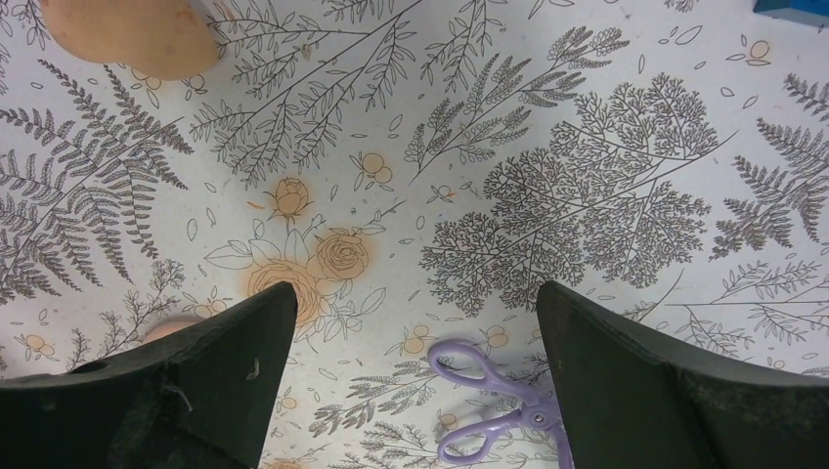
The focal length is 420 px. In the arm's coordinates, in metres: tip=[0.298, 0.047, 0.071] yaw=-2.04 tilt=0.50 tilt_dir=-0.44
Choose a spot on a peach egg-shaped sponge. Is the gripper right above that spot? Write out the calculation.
Peach egg-shaped sponge: pixel (148, 34)
Where the gripper would land: (420, 225)
Error right in the picture ~ -0.098 m
Error up in the picture ~ 0.086 m
Picture right, in the arm's axes = (cos(yaw), sin(yaw)) = (cos(-2.04), sin(-2.04)) = (-0.452, -0.892)
Picture up, in the arm's axes = (-sin(yaw), cos(yaw)) = (0.892, -0.452)
Move = error right * picture right + error up * picture up = -0.098 * (-0.452, -0.892) + 0.086 * (0.892, -0.452) = (0.121, 0.049) m
Target = tip + move = (0.298, 0.047) + (0.121, 0.049) = (0.419, 0.096) m
Length of the move = sqrt(0.121**2 + 0.049**2) = 0.131 m
Lined up (within 0.02 m)? 0.131 >= 0.02, so no
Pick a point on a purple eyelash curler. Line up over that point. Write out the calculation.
Purple eyelash curler: pixel (537, 415)
Where the gripper would land: (420, 225)
Error right in the picture ~ 0.066 m
Error up in the picture ~ -0.110 m
Picture right, in the arm's axes = (cos(yaw), sin(yaw)) = (cos(-2.04), sin(-2.04)) = (-0.452, -0.892)
Picture up, in the arm's axes = (-sin(yaw), cos(yaw)) = (0.892, -0.452)
Move = error right * picture right + error up * picture up = 0.066 * (-0.452, -0.892) + (-0.110) * (0.892, -0.452) = (-0.128, -0.009) m
Target = tip + move = (0.298, 0.047) + (-0.128, -0.009) = (0.170, 0.038) m
Length of the move = sqrt((-0.128)**2 + (-0.009)**2) = 0.128 m
Lined up before moving (within 0.02 m)? 0.128 >= 0.02, so no
